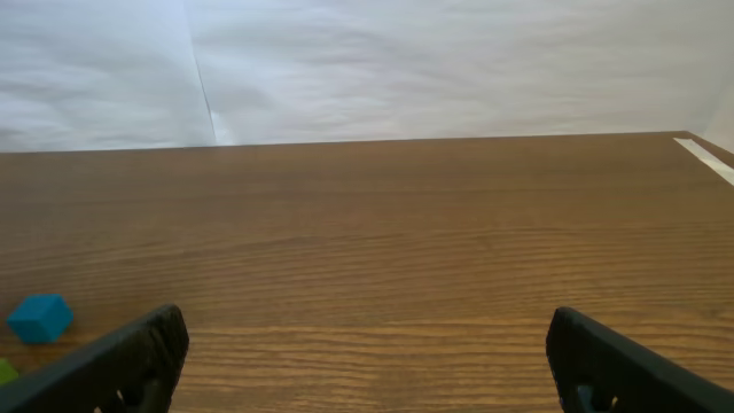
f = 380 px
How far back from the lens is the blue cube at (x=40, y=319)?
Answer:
29.8 centimetres.
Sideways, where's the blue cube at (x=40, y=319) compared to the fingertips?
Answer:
Left: 26.3 centimetres.
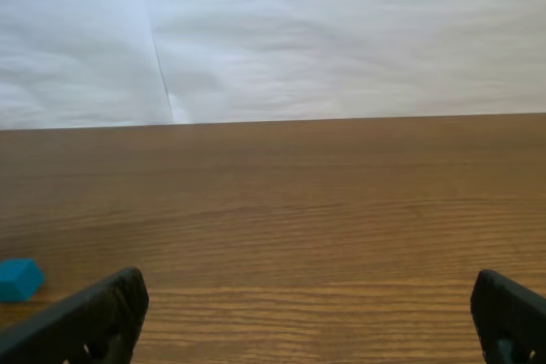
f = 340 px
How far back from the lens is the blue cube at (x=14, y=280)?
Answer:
29.8 centimetres.
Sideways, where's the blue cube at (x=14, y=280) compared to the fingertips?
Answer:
Left: 26.3 centimetres.
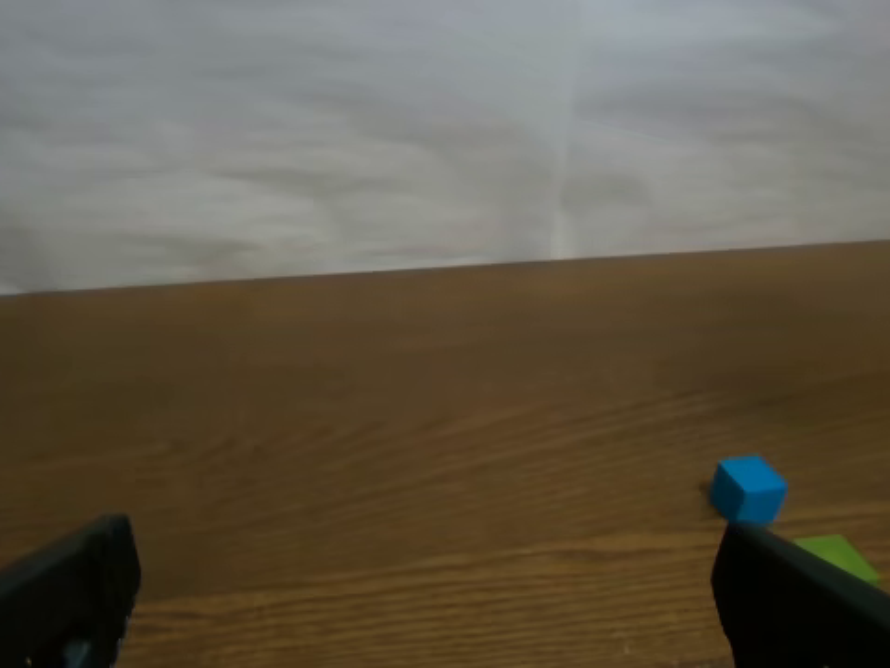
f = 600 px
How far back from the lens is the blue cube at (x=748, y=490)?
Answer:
32.5 centimetres.
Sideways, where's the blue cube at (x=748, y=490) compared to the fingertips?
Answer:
Right: 16.7 centimetres.
